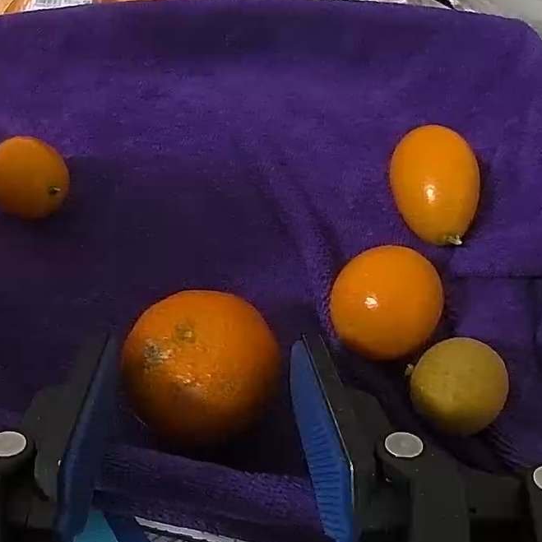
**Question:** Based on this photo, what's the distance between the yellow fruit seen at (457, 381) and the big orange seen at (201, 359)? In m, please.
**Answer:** 0.063 metres

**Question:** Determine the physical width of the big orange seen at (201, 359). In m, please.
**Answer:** 0.038 metres

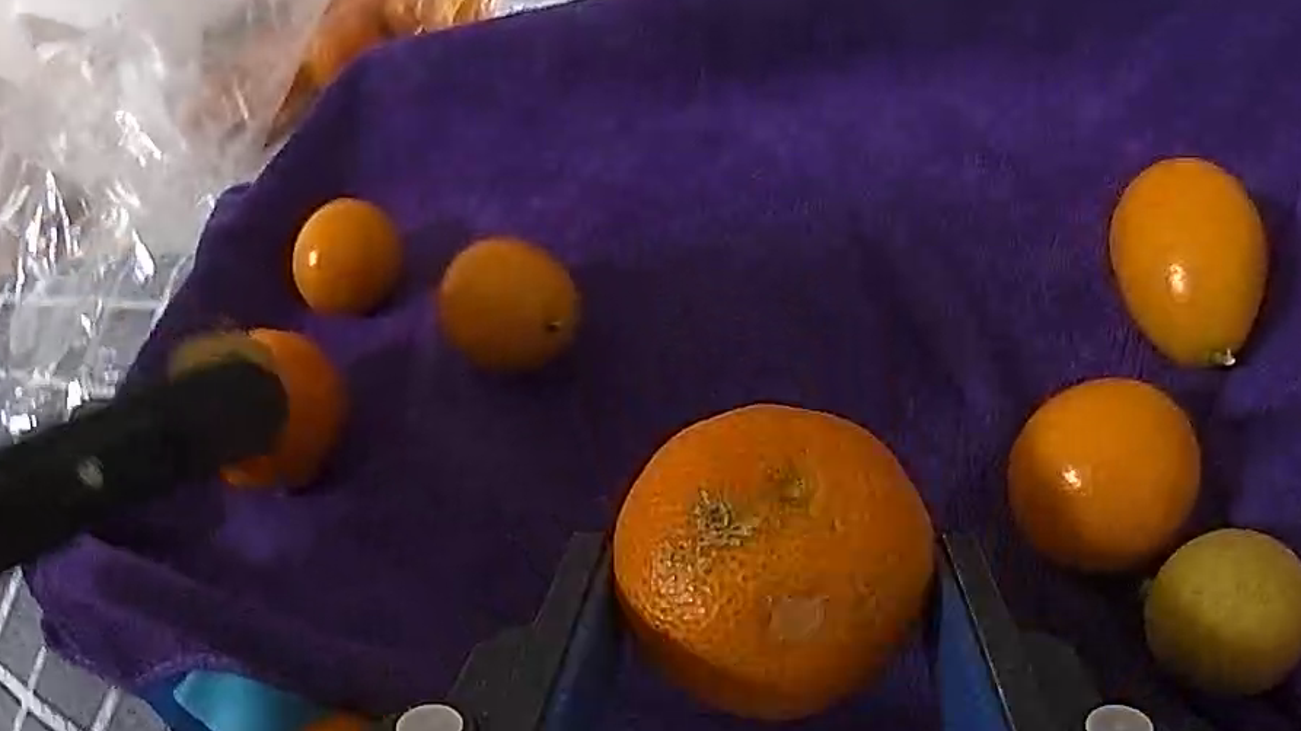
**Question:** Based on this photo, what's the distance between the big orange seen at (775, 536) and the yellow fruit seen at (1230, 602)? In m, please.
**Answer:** 0.067 metres

